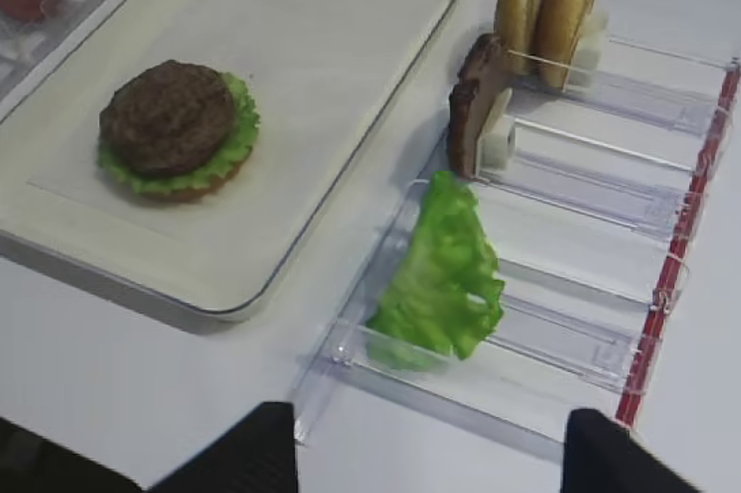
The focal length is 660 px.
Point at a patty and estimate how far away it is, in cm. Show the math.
Location: (170, 118)
Endpoints: (125, 163), (216, 72)
Size in pixels = √((216 - 125)² + (163 - 72)²) = 129 px
True size ≈ 8.9 cm
Depth = focal length × true size / size in pixels = 660 × 8.9 / 129 = 45.5 cm
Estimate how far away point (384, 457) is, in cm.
37.0
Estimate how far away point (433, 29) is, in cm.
53.2
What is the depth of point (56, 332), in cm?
41.5
